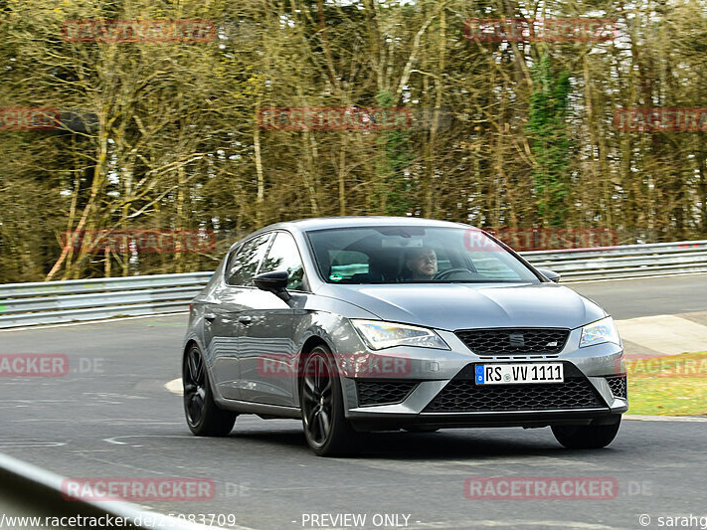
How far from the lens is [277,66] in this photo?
235 feet

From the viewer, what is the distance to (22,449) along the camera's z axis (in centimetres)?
1813

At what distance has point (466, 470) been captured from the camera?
1490 centimetres

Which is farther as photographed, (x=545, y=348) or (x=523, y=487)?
(x=545, y=348)

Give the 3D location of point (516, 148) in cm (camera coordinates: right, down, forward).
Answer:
(498, -356, 7987)

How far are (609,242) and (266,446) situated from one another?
198 feet

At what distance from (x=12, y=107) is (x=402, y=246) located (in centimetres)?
4808

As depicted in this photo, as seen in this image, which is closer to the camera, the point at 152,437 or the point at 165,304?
the point at 152,437

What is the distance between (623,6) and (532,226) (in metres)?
7.17

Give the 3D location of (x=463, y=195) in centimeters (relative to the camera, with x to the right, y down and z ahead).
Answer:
(335, -212, 7943)

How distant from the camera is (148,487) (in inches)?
540

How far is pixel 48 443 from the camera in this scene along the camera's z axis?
18.9 metres

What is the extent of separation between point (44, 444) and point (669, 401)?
30.3 ft

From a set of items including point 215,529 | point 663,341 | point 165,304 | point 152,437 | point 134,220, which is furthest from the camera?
point 134,220

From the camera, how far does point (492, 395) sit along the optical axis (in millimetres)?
15741

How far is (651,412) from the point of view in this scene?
24732 millimetres

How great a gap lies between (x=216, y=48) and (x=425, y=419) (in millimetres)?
56690

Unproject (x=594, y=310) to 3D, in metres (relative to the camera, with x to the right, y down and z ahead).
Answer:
(1.56, 0.30, 16.90)

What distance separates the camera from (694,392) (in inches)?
1078

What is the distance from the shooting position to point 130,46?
6732 centimetres

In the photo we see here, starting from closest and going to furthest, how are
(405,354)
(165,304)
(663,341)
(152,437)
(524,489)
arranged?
1. (524,489)
2. (405,354)
3. (152,437)
4. (663,341)
5. (165,304)

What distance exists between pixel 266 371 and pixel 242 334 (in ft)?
3.29

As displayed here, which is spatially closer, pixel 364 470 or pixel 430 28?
pixel 364 470
